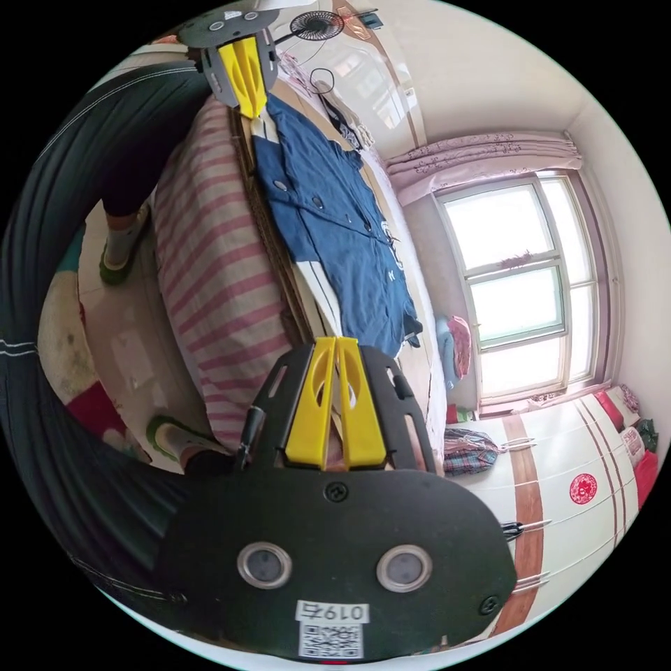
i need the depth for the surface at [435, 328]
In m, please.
3.38

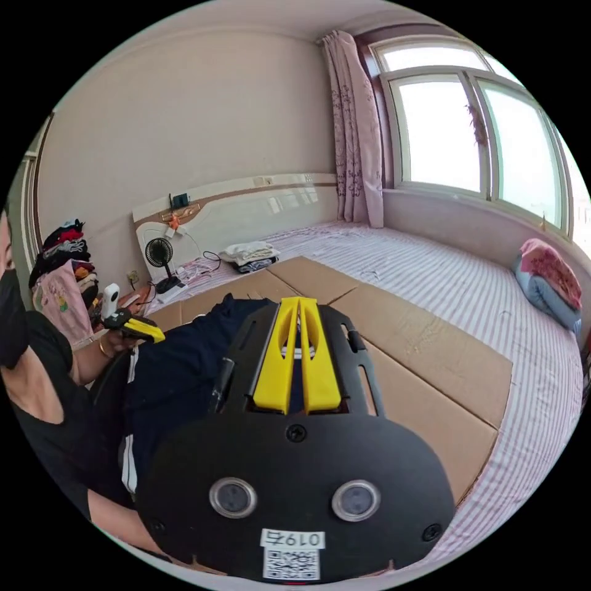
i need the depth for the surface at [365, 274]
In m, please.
1.40

